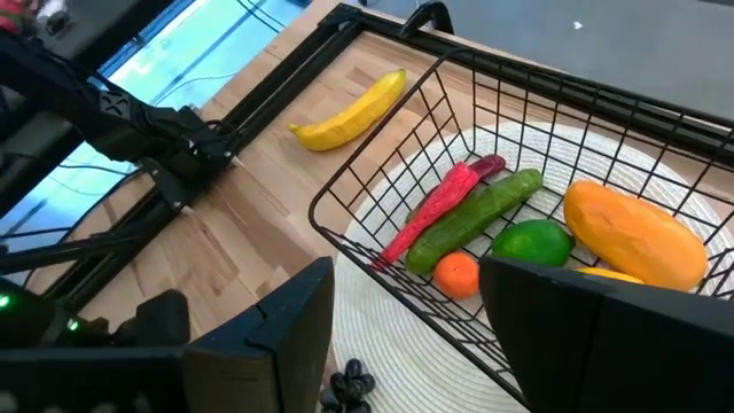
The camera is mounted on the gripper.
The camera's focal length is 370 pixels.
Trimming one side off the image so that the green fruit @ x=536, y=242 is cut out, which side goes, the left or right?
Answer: Right
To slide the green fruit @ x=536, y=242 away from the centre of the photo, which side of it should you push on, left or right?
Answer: Left
